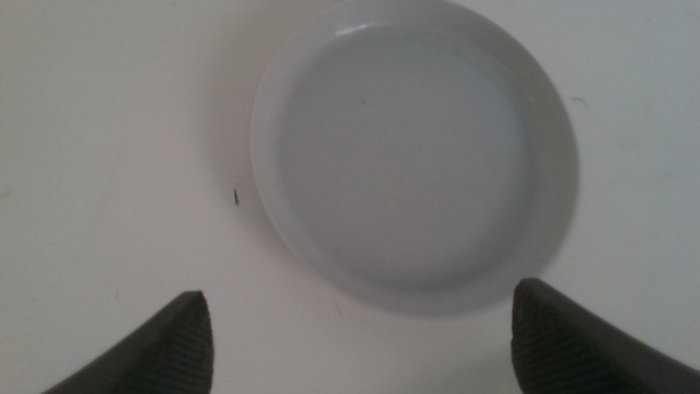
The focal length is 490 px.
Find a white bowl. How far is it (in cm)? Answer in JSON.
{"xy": [417, 171], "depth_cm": 28.3}
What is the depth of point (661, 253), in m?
0.295
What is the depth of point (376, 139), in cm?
28.5
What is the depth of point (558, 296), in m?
0.105
